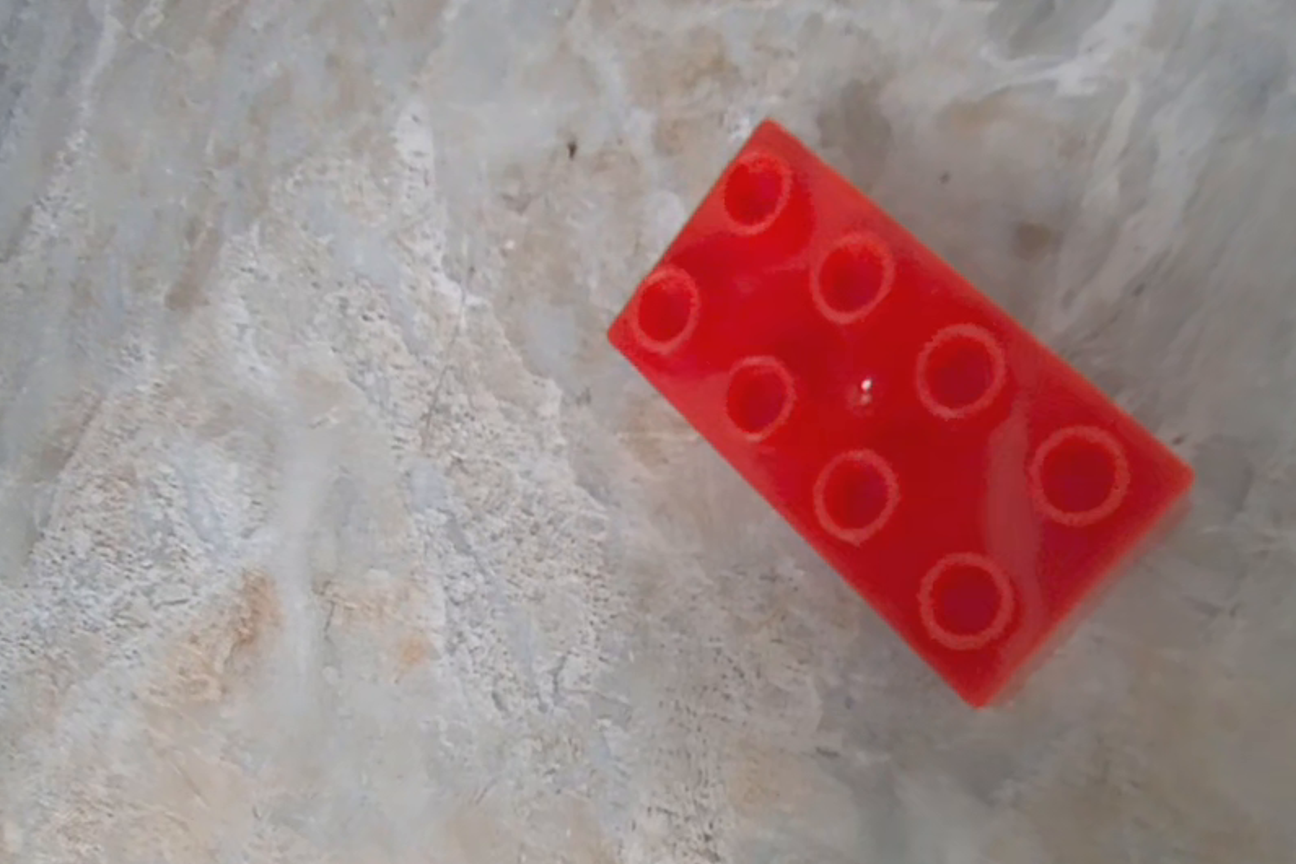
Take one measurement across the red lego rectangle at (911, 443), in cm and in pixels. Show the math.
True size ≈ 6.3 cm
Opposite edges: (673, 242), (1093, 597)
Size in the image = sqrt((1093 - 673)^2 + (597 - 242)^2) = 550 px
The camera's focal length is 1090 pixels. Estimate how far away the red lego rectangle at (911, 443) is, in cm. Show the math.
Distance from the camera = focal length * true size / size in the image = 1090 * 6.3 / 550 = 12.5 cm
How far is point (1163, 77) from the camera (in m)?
0.131
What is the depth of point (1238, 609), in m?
0.124
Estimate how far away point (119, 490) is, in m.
0.205
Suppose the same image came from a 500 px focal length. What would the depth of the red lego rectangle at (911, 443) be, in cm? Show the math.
Distance from the camera = focal length * true size / size in the image = 500 * 6.3 / 550 = 5.7 cm
